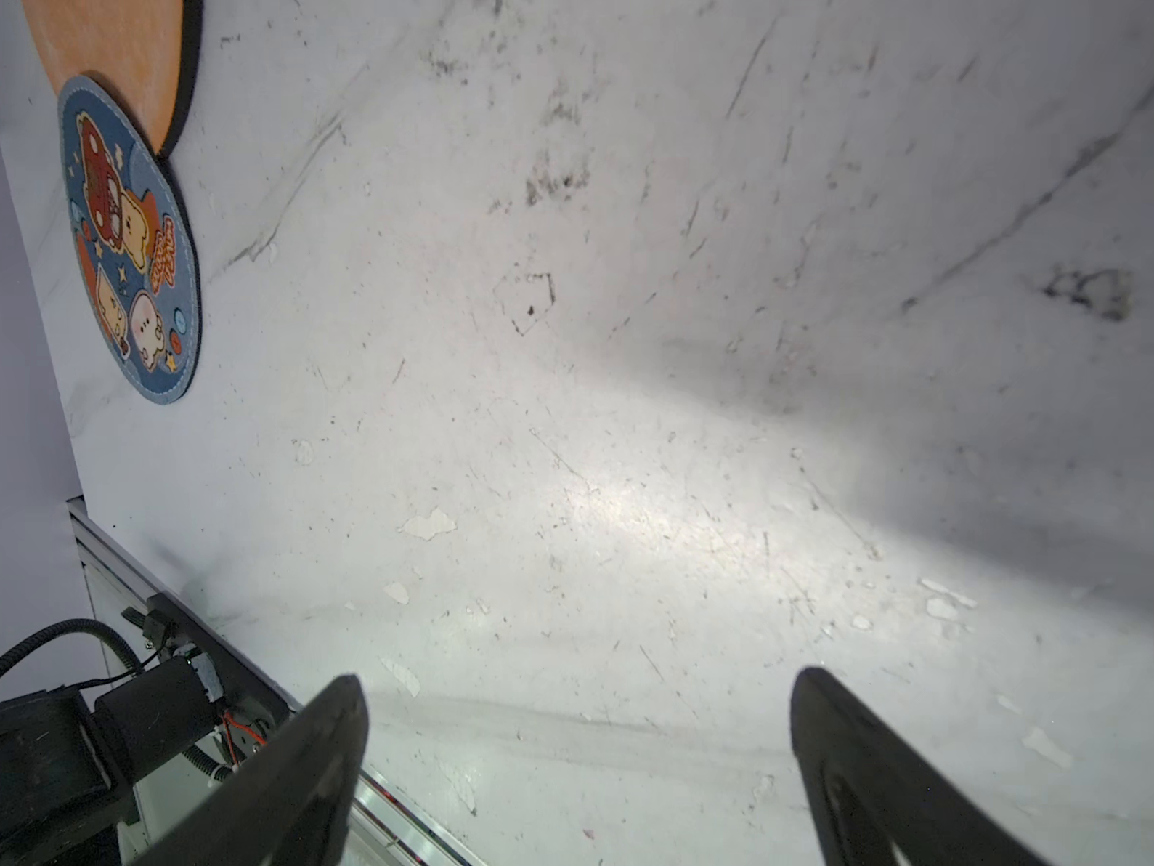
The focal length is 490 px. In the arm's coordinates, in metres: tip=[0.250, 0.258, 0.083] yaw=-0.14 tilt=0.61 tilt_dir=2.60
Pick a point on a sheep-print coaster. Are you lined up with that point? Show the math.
Sheep-print coaster: pixel (135, 253)
Spot straight below the gripper: (696, 553)
Gap right in the picture ≈ -0.365 m
Gap up in the picture ≈ 0.093 m
Picture right, in the arm's axes = (cos(yaw), sin(yaw)) = (cos(-0.14), sin(-0.14)) = (0.990, -0.140)
Picture up, in the arm's axes = (-sin(yaw), cos(yaw)) = (0.140, 0.990)
Move = gap right * picture right + gap up * picture up = -0.365 * (0.990, -0.140) + 0.093 * (0.140, 0.990) = (-0.348, 0.143) m
Target = tip + move = (0.250, 0.258) + (-0.348, 0.143) = (-0.098, 0.401) m
Length of the move = sqrt((-0.348)^2 + 0.143^2) = 0.376 m
Lined up (within 0.02 m)? 0.376 >= 0.02, so no
